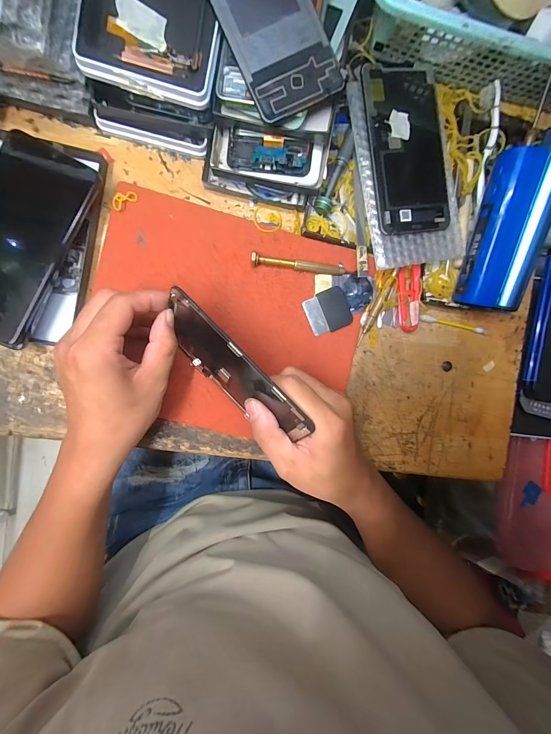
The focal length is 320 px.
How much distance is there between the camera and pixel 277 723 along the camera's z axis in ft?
0.592

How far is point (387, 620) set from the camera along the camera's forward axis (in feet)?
0.870

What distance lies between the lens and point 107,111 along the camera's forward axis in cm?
27.3

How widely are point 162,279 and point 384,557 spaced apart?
1.108 ft

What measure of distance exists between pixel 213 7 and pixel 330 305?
0.240m

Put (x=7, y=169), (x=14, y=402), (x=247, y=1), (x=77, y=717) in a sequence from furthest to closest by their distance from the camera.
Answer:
(x=7, y=169) > (x=14, y=402) > (x=247, y=1) > (x=77, y=717)

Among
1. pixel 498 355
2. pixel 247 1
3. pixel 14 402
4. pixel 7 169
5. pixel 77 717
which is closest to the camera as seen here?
pixel 77 717

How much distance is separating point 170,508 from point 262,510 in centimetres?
13.2

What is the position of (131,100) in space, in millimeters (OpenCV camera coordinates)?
(-119, -220, 264)

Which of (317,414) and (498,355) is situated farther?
(498,355)

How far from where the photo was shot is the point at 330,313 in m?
0.310

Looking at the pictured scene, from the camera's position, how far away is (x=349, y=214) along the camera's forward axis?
0.310m

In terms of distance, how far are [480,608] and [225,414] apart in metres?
0.318

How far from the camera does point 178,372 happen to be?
29.9 centimetres

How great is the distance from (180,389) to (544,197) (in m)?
0.364

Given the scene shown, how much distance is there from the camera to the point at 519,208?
10.81 inches

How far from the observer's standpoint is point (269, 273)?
12.04 inches

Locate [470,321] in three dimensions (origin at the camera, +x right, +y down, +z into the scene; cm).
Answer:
(20.1, -4.7, 33.0)

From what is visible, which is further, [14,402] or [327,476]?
[14,402]

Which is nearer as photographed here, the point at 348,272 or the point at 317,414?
the point at 317,414

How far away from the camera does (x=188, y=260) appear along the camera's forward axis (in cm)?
29.8

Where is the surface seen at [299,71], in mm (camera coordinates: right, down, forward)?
(18, -224, 242)

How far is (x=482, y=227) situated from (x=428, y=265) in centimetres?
5.3
